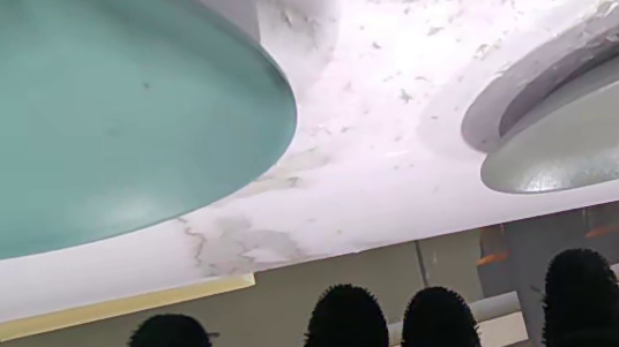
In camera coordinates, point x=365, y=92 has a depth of 9 inches.
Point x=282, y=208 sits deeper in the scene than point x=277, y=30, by 6 inches.
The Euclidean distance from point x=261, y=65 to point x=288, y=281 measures 16 inches.
